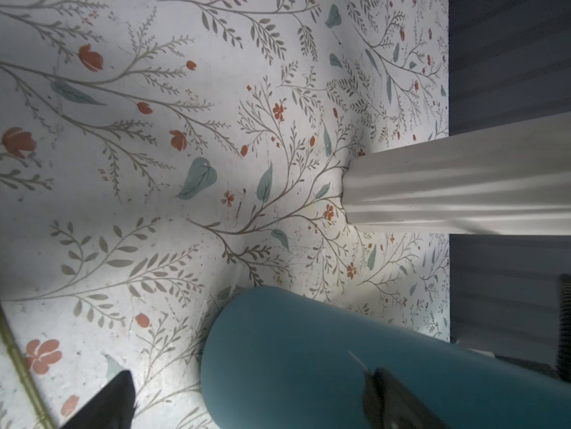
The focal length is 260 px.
Depth aside, aligning with the white ribbed vase seen at [483, 190] needs a move of 17.4 cm right and 2.8 cm up.
The along-axis distance from the fingertips to the white ribbed vase seen at [483, 190] works out to 12.2 cm.
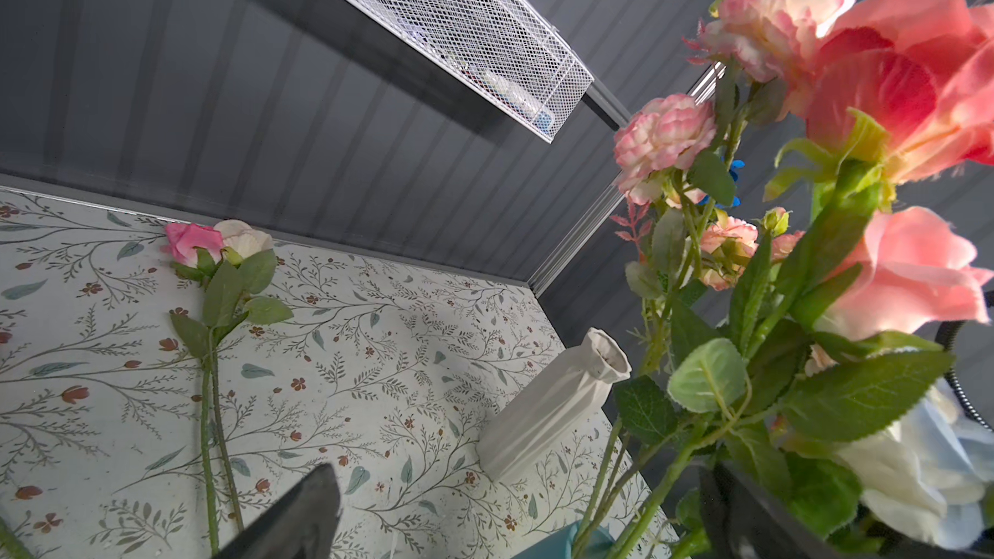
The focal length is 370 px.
The along-axis distance from the fingertips to the white vase seen at [556, 405] works out to 27.6 cm.
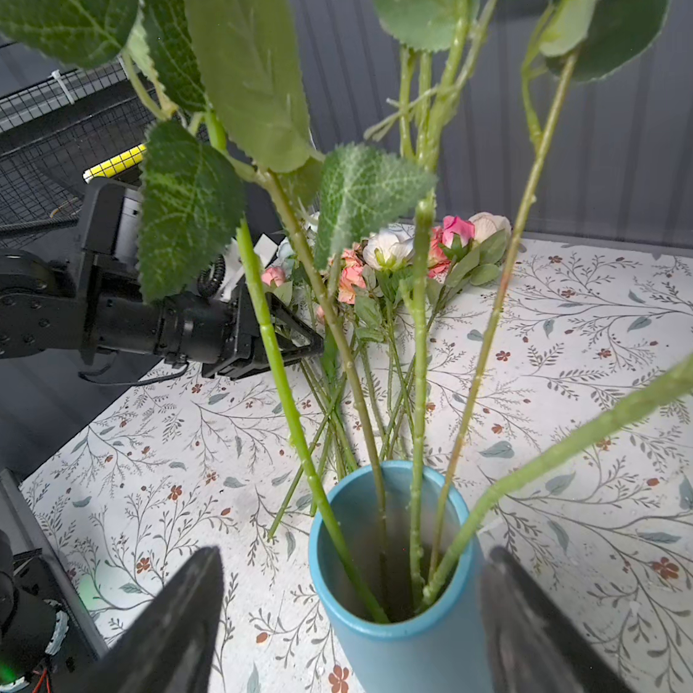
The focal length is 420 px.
The along-axis distance from the fingertips to the blue vase seen at [407, 646] works out to 2.7 cm.
